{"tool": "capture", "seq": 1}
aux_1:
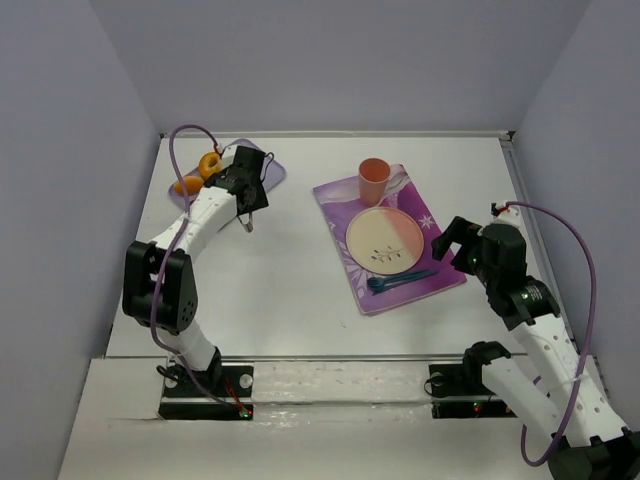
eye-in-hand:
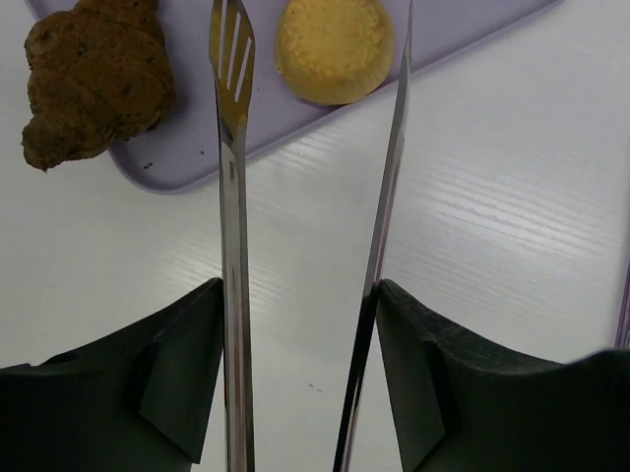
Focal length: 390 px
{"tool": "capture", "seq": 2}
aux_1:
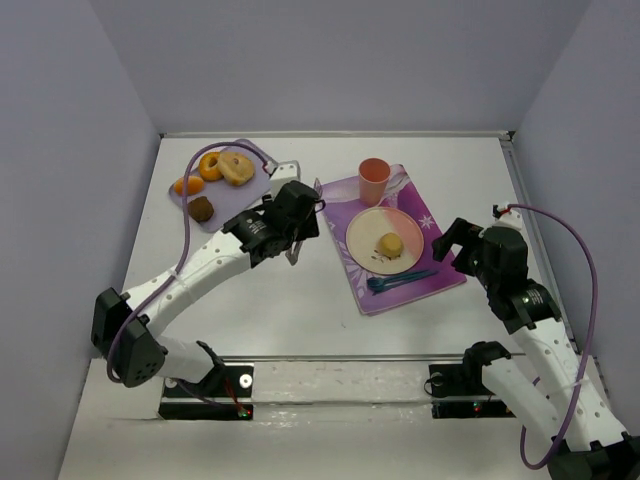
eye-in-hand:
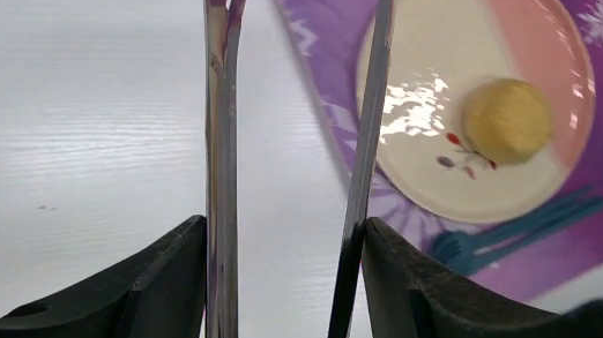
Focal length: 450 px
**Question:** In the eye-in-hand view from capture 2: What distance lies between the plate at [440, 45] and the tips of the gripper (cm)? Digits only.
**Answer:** 26.4

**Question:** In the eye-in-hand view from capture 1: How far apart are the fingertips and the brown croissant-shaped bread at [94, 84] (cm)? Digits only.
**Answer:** 14.6

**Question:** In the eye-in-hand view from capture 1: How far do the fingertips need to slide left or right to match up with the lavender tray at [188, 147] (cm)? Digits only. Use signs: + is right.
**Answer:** -7.7

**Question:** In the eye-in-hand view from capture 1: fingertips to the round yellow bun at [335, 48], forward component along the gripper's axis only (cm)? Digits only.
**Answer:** 12.5

